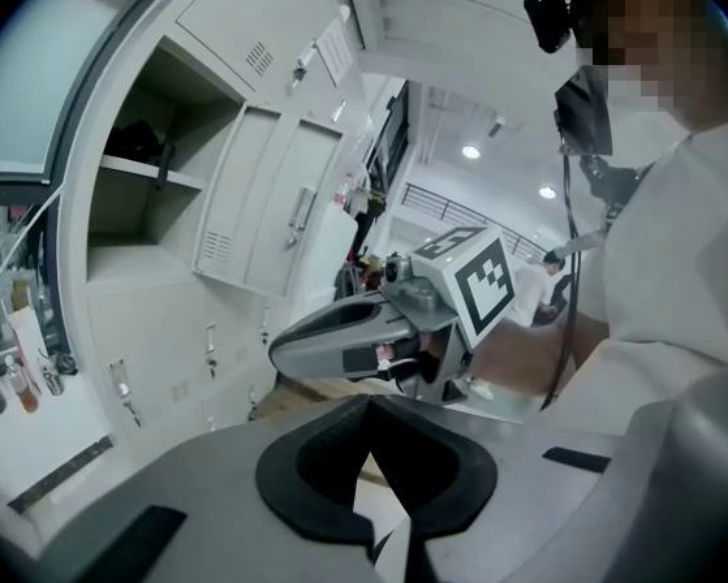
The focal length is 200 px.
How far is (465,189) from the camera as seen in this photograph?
17.290ft

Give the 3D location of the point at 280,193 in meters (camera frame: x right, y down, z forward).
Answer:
(-0.183, -0.219, 0.393)

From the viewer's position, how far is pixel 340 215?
1126 mm

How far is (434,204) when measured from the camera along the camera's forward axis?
18.959 feet

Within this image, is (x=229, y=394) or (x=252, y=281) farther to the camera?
(x=229, y=394)

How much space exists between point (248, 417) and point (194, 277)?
93.0cm

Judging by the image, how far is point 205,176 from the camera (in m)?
0.375

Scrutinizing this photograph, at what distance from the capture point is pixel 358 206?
1.821m

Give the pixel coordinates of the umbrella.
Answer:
[138, 143]

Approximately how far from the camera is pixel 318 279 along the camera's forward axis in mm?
1158

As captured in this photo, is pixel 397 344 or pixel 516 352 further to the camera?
pixel 516 352

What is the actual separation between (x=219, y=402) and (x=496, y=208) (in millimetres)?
6916

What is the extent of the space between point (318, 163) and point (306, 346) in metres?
0.425

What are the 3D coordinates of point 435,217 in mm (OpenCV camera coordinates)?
(2250, -2335, 5837)

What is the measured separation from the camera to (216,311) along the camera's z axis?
0.514 m

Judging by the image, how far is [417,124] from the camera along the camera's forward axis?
14.179 ft

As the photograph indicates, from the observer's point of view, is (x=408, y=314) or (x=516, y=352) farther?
(x=516, y=352)

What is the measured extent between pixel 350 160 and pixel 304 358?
1.225 m
